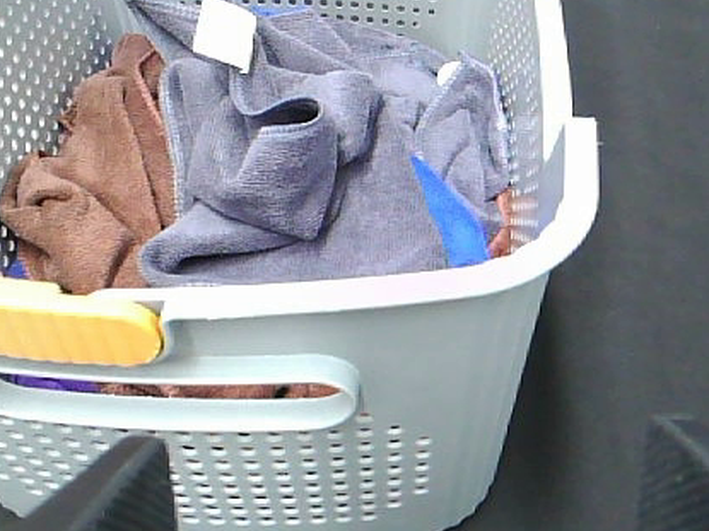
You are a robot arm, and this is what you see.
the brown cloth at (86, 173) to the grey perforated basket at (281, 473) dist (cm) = 20.6
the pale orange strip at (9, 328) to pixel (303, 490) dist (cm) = 13.5
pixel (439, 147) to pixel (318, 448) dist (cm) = 21.9
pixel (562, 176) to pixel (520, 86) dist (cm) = 17.4
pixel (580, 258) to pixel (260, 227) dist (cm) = 19.1
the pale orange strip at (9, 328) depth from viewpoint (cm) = 22.7
